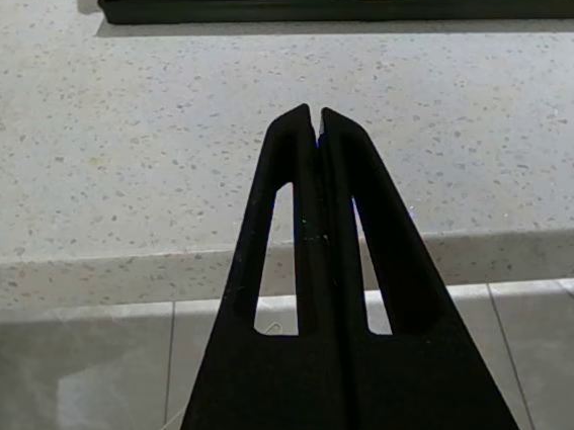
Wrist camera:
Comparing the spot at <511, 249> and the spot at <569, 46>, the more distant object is the spot at <569, 46>.
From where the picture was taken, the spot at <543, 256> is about 30.8 cm away.
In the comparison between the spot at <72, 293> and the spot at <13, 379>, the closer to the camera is the spot at <72, 293>.
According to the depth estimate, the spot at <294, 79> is 37.5 cm from the camera.
